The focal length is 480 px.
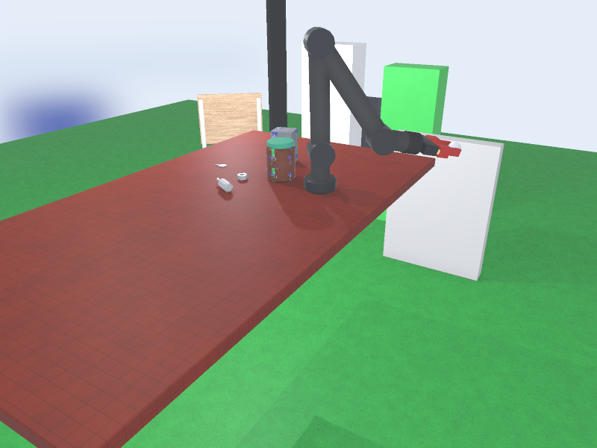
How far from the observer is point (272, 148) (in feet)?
4.555

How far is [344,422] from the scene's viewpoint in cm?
177.9

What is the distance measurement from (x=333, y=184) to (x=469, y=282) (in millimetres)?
1616

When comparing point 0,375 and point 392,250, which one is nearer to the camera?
point 0,375

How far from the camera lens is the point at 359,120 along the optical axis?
1.250 metres

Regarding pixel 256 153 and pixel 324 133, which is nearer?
pixel 324 133

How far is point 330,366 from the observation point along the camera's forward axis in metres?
2.054

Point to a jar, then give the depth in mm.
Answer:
(280, 160), 1393 mm

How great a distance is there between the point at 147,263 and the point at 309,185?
52.2cm

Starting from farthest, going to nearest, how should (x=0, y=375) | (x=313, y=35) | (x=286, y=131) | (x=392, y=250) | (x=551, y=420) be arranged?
1. (x=392, y=250)
2. (x=551, y=420)
3. (x=286, y=131)
4. (x=313, y=35)
5. (x=0, y=375)

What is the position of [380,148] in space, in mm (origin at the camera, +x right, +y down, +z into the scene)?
(211, -195, 1246)

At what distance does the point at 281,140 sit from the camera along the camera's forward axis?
1418 millimetres

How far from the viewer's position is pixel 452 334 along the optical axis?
224.4 cm

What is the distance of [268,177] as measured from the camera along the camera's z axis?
56.62 inches

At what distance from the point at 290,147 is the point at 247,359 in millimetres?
1086

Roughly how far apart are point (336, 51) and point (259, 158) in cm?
53.5

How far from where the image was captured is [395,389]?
193.2 cm

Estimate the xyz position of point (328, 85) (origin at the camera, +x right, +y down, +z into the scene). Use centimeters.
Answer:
(7.8, -35.8, 124.8)
